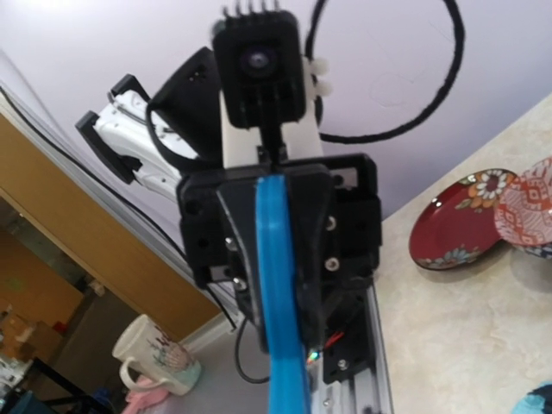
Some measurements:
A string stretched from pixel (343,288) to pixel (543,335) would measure 9 inches.
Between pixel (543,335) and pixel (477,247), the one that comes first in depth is pixel (543,335).
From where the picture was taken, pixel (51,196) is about 56 inches away.
